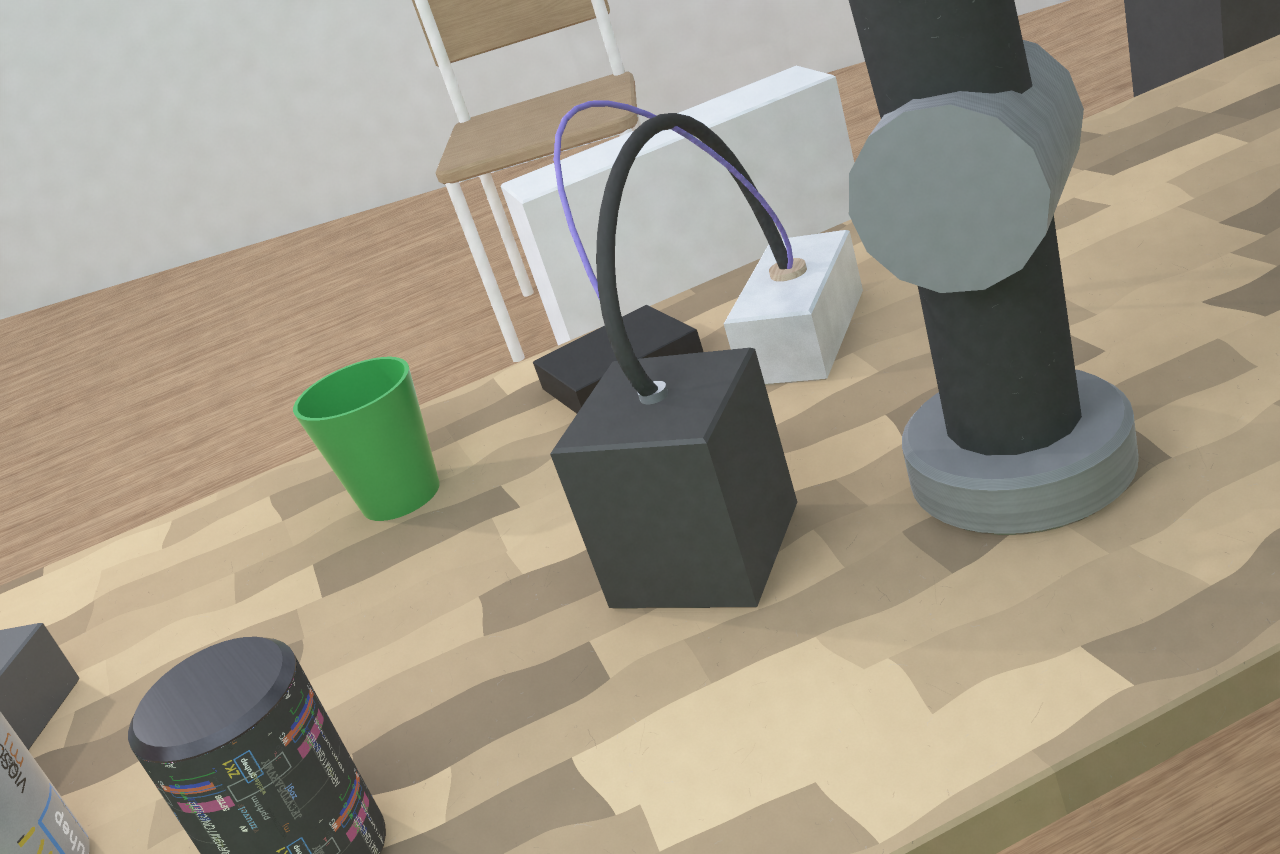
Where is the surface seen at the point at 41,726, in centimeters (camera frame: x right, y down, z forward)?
(-35.5, 17.8, 73.8)

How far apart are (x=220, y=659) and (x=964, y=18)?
1.391ft

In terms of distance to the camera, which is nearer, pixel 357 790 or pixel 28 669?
pixel 357 790

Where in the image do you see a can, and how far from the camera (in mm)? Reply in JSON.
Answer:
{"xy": [253, 756], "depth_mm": 504}

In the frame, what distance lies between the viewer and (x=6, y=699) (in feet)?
2.350

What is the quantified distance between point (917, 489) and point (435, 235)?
3.282m

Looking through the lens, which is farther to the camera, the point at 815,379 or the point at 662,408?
the point at 815,379

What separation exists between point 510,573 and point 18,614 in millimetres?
390

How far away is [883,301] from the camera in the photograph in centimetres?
90.6

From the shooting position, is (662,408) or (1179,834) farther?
(1179,834)

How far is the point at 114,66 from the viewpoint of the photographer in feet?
13.200

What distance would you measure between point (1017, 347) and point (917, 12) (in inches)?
6.66

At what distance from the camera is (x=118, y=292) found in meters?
4.291

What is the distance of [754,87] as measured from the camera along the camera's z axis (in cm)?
211.4

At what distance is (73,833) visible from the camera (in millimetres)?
614

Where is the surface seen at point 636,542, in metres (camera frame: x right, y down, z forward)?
(-0.002, 0.060, 0.645)

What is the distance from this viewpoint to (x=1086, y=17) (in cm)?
378.0

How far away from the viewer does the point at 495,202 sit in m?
3.013
